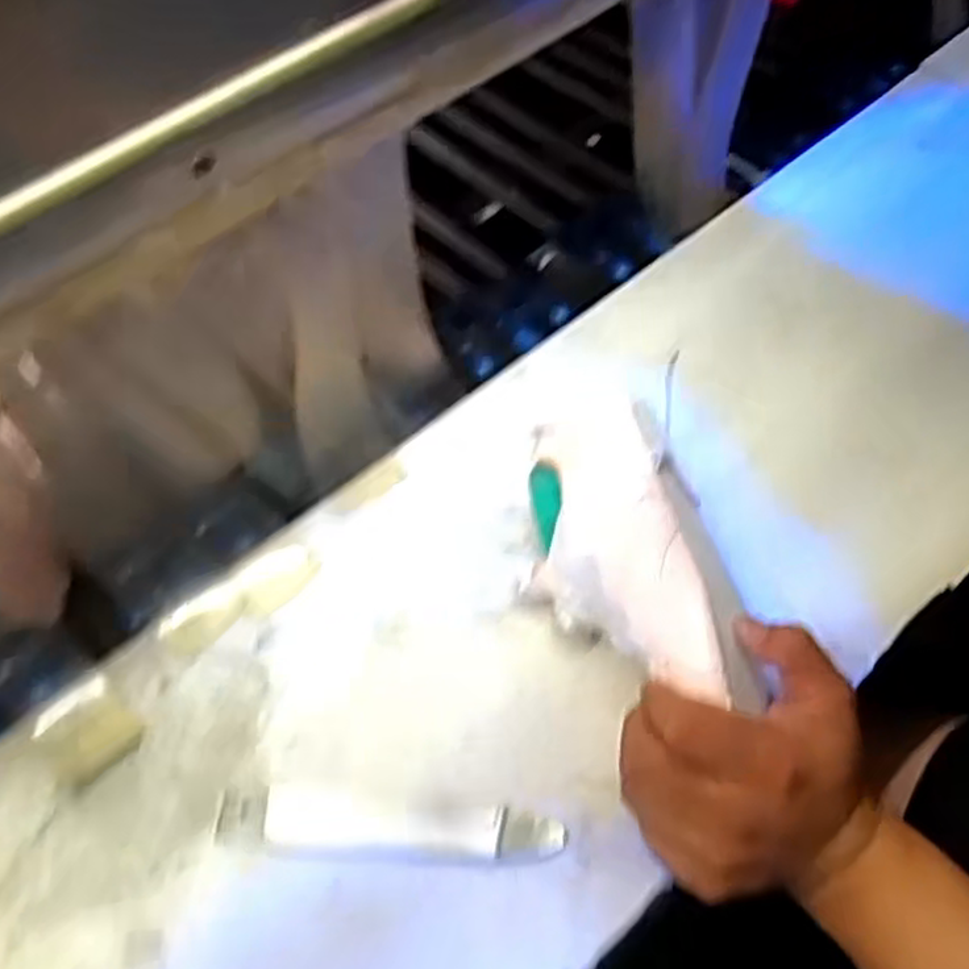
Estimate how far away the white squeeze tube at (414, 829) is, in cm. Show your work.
Endpoints: (219, 812), (567, 843)
True size ~ 16.8 cm
Size in the image = sqrt((567 - 219)**2 + (843 - 812)**2) = 349 px
Focal length ~ 920 px
Distance = focal length * true size / size in the image = 920 * 16.8 / 349 = 44.3 cm
